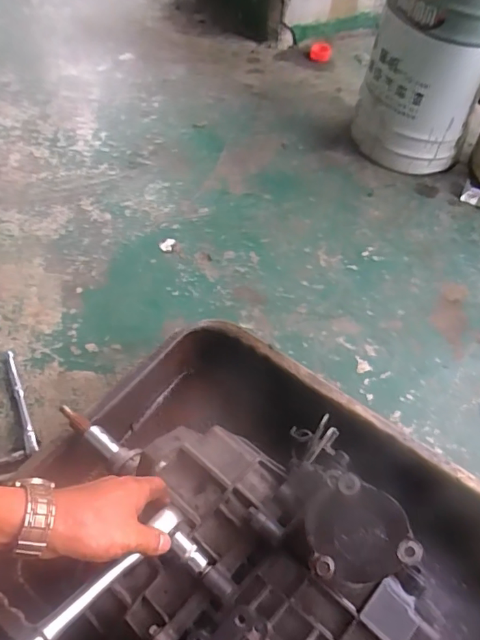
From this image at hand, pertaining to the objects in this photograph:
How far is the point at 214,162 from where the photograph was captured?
1.069 metres

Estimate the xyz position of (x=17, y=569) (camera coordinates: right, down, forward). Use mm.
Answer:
(-265, 298, 541)

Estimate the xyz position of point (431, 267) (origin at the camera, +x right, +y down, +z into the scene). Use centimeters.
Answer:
(35.3, -9.1, 91.9)

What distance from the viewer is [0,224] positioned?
921mm

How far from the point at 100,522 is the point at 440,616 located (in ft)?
1.486

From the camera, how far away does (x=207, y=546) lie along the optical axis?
1.358ft

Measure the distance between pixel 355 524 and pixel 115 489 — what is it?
0.618 ft

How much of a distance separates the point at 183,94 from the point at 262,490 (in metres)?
1.015

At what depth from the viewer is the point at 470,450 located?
688 millimetres

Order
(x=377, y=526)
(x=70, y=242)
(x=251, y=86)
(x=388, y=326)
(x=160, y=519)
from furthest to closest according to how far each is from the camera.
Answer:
(x=251, y=86) → (x=70, y=242) → (x=388, y=326) → (x=160, y=519) → (x=377, y=526)

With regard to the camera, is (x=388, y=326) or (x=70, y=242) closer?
(x=388, y=326)

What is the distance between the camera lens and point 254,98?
1.238m

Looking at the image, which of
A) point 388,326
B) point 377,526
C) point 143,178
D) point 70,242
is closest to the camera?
point 377,526

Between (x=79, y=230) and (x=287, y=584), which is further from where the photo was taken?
(x=79, y=230)

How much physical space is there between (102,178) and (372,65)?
57.5 centimetres

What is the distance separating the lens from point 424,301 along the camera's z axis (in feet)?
2.827

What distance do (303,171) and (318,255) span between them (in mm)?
260

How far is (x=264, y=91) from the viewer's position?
125.4cm

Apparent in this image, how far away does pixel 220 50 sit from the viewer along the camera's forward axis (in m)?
1.333

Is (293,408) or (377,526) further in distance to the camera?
(293,408)

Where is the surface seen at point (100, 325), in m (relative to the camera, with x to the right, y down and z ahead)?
(-0.224, 0.012, 0.791)

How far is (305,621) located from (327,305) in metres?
0.544

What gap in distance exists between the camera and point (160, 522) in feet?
1.301
